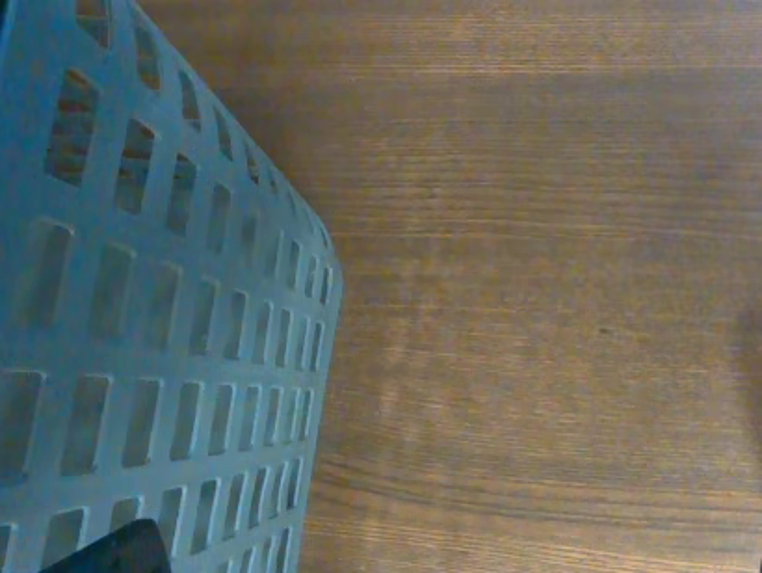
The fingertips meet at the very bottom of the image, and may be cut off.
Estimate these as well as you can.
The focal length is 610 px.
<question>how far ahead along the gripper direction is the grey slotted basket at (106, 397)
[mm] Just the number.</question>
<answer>73</answer>
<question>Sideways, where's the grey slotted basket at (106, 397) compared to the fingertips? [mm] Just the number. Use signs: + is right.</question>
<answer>-102</answer>
